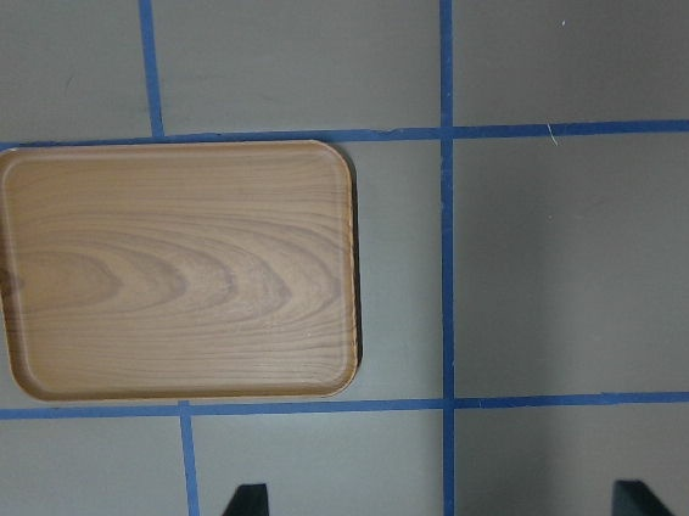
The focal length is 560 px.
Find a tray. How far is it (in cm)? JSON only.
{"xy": [174, 270], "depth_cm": 49.2}
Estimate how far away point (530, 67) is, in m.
0.46
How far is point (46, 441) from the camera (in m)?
0.52
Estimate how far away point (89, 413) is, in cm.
51.7
